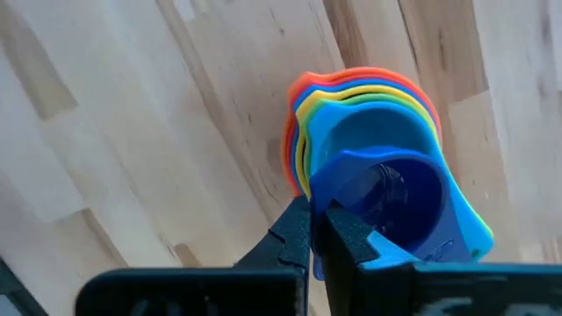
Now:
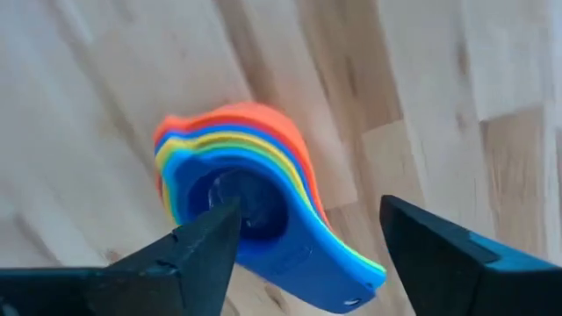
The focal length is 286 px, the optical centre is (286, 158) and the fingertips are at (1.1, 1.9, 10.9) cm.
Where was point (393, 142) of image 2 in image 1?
[477, 115]
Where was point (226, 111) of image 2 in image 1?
[362, 68]
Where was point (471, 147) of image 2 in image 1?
[552, 115]
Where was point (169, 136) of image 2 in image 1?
[313, 90]
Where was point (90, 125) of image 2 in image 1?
[178, 106]
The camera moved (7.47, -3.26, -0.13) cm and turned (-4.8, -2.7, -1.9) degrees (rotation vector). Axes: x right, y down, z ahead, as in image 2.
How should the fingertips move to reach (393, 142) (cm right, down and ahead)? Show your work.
Same point in image 1: (477, 115)
Lens distortion: small
Without the rotation = (477, 115) rotated by (4.8, 2.7, 1.9) degrees = (502, 95)
Parallax in x = 502 - 393 = 109 px
Pixels from centre = 502 - 286 = 216 px
Depth = (focal length * move right - pixels from centre * move ahead) / parallax = (286 * 7.47 - 216 * (-0.13)) / 109 = (2136.42 - (-28.08)) / 109 = 2164.5 / 109 = 19.9 cm
Right of the camera = (x - centre x) * depth / focal length = (393 - 286) * 19.9 / 286 = 7.4 cm
Down from the camera = (y - centre y) * depth / focal length = (142 - 158) * 19.9 / 286 = -1.1 cm
Offset = (right, down, depth) - fingertips = (7.4, -1.1, 19.9) - (1.1, 1.9, 10.9) = (6.3, -3.0, 9.0) cm
Between the fingers? no
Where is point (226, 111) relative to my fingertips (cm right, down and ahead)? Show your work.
Same point in image 1: (362, 68)
Lens distortion: small
Without the rotation = (362, 68) rotated by (4.8, 2.7, 1.9) degrees = (383, 42)
Parallax in x = 383 - 226 = 157 px
Pixels from centre = 383 - 286 = 97 px
Depth = (focal length * move right - pixels from centre * move ahead) / parallax = (286 * 7.47 - 97 * (-0.13)) / 157 = (2136.42 - (-12.61)) / 157 = 2149.03 / 157 = 13.7 cm
Right of the camera = (x - centre x) * depth / focal length = (226 - 286) * 13.7 / 286 = -2.9 cm
Down from the camera = (y - centre y) * depth / focal length = (111 - 158) * 13.7 / 286 = -2.3 cm
Offset = (right, down, depth) - fingertips = (-2.9, -2.3, 13.7) - (1.1, 1.9, 10.9) = (-4.0, -4.2, 2.8) cm
Between the fingers? no
